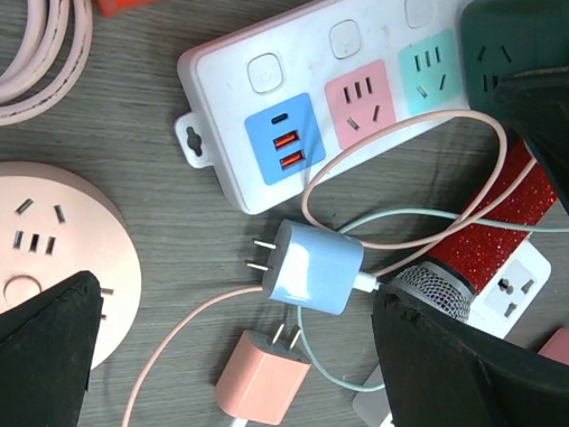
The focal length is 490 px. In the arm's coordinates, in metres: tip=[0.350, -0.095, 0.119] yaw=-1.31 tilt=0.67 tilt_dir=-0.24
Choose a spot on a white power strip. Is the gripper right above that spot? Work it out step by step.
White power strip: pixel (344, 67)
Spot straight below the gripper: (164, 210)
Gap right in the image ≈ 0.079 m
Gap up in the image ≈ 0.069 m
Image right, in the arm's axes = (cos(yaw), sin(yaw)) = (cos(-1.31), sin(-1.31)) = (0.258, -0.966)
Image up, in the arm's axes = (-sin(yaw), cos(yaw)) = (0.966, 0.258)
Move = gap right × image right + gap up × image up = 0.079 × (0.258, -0.966) + 0.069 × (0.966, 0.258) = (0.087, -0.059) m
Goal = tip + move = (0.350, -0.095) + (0.087, -0.059) = (0.437, -0.154) m
Distance to move = √(0.087² + (-0.059)²) = 0.105 m
Lined up (within 0.02 m)? 0.105 ≥ 0.02, so no
